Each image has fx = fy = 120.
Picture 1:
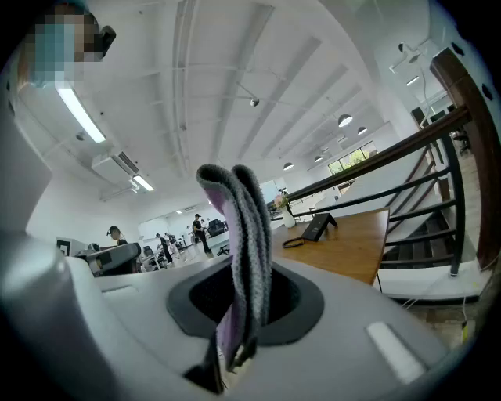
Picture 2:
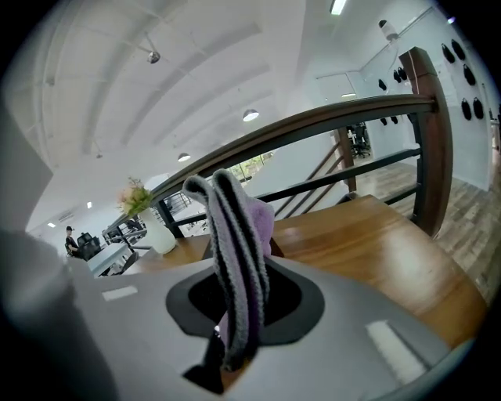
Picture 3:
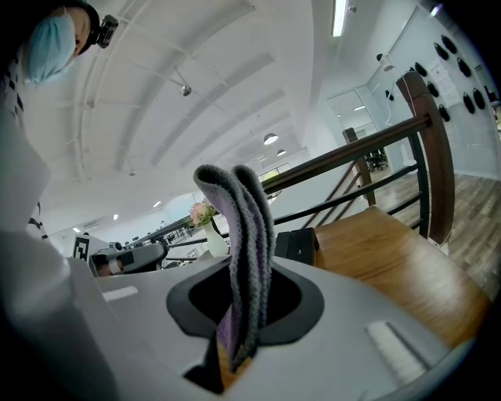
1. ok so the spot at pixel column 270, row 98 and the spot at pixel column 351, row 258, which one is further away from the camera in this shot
the spot at pixel column 270, row 98
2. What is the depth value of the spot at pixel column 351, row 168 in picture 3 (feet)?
~5.3 feet
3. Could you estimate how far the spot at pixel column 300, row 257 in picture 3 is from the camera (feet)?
~1.0 feet
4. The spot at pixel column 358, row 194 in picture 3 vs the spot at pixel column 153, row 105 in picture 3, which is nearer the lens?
the spot at pixel column 358, row 194 in picture 3
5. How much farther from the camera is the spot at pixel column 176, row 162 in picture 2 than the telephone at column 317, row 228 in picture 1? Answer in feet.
16.1 feet
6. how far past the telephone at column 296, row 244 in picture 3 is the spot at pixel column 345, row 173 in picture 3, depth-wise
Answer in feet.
~4.3 feet
